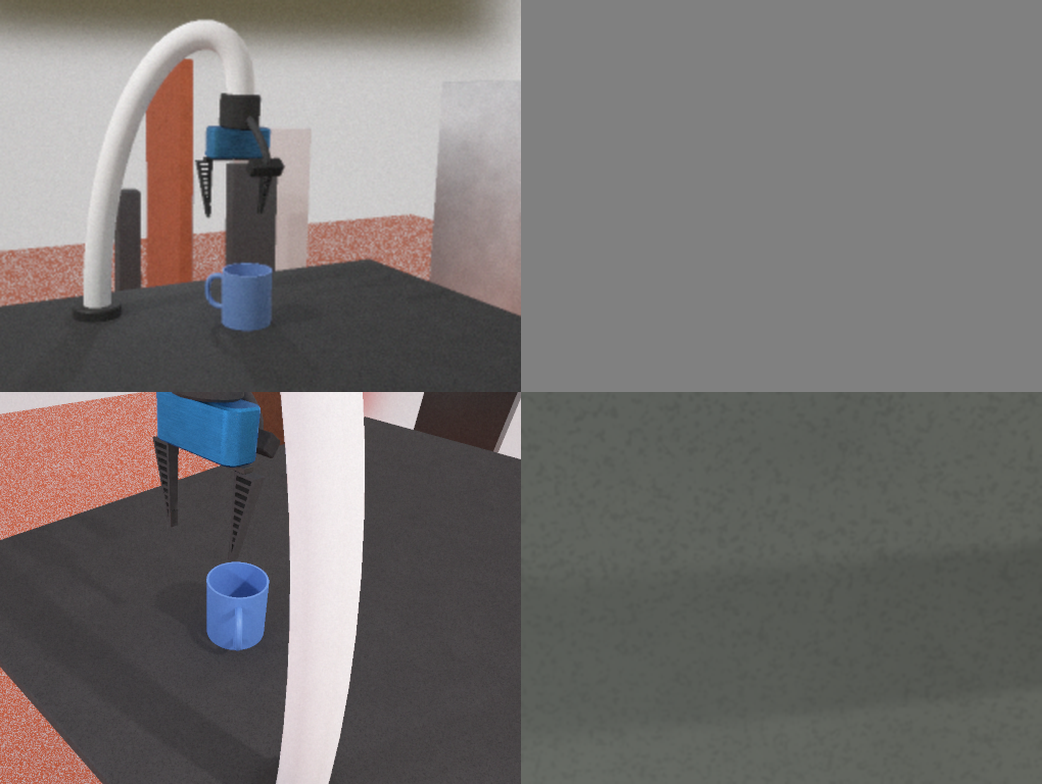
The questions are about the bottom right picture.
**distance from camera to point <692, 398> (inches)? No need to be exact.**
About 11 in from the camera.

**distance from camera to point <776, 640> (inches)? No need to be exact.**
About 13 in from the camera.

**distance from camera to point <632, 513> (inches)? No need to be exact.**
About 12 in from the camera.

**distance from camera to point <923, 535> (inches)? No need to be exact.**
About 13 in from the camera.

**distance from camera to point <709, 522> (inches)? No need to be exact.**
About 12 in from the camera.

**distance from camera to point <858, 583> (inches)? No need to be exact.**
About 13 in from the camera.

